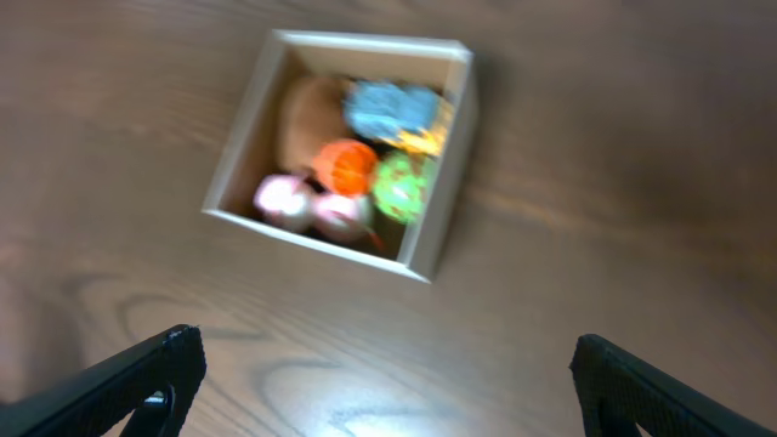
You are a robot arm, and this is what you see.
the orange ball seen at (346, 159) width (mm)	52
